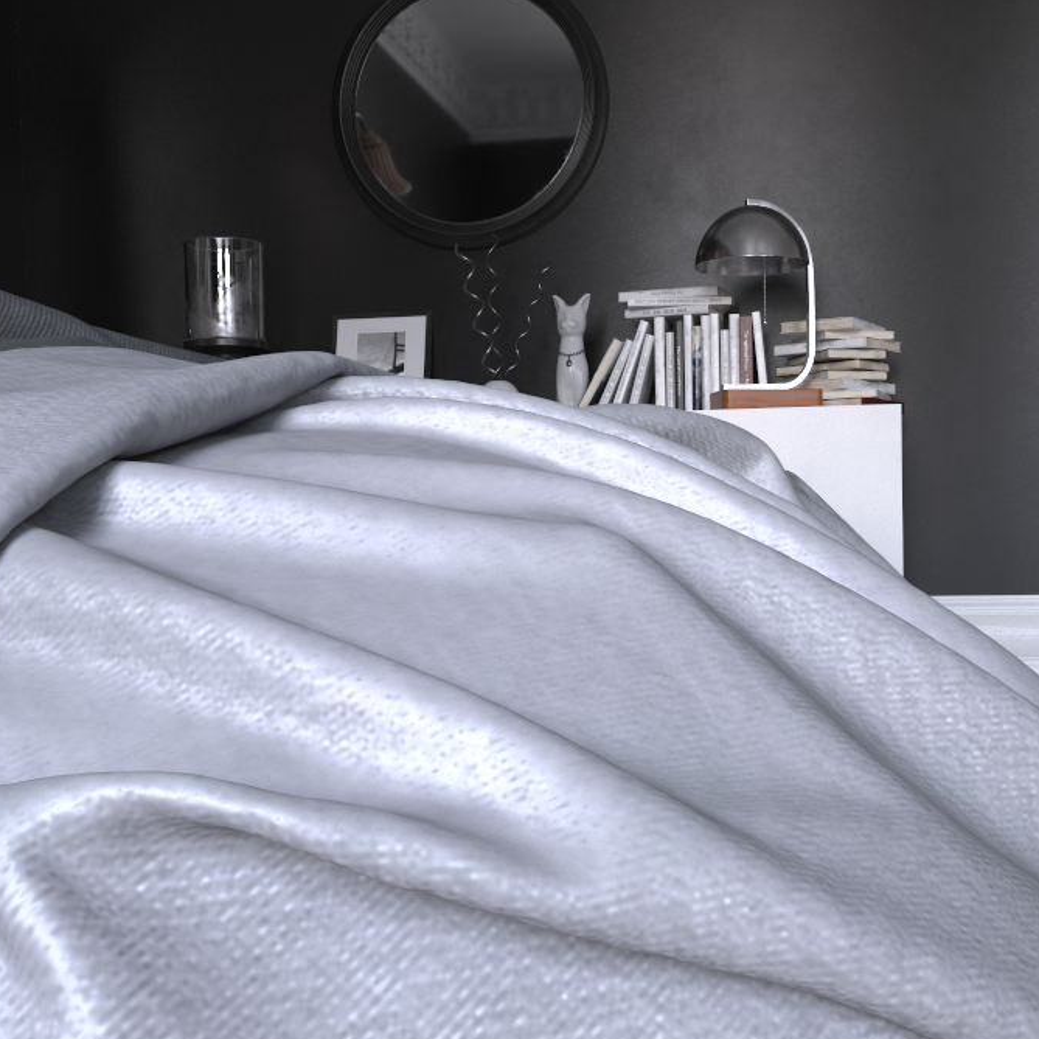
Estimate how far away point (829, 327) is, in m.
4.08
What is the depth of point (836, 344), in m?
4.10
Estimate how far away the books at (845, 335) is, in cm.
413.6
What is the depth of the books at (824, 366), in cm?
412.6
